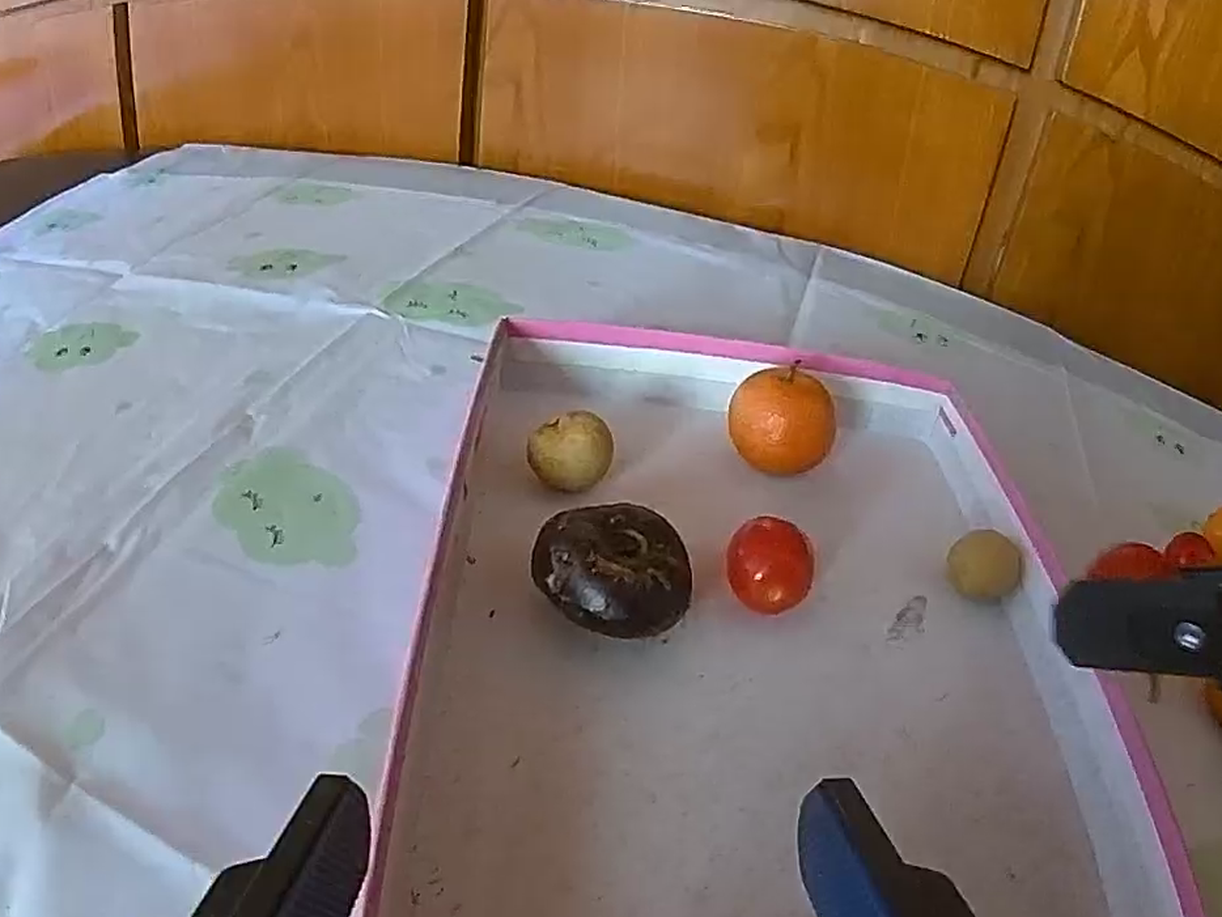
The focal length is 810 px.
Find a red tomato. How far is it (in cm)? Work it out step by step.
Position in the image: (768, 563)
Edges: (770, 517), (770, 616)
Span in the image = 616 - 517 = 99 px
Real span ≈ 2.8 cm
Distance = focal length · real span / span in the image = 810 · 2.8 / 99 = 22.9 cm
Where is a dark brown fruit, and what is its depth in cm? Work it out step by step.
Position in the image: (611, 569)
Edges: (530, 570), (691, 570)
Span in the image = 691 - 530 = 161 px
Real span ≈ 4.3 cm
Distance = focal length · real span / span in the image = 810 · 4.3 / 161 = 21.6 cm
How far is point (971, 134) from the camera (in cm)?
41.8
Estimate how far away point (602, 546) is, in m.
0.208
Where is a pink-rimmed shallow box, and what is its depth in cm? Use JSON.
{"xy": [421, 658], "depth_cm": 18.1}
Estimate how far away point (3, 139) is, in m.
0.644
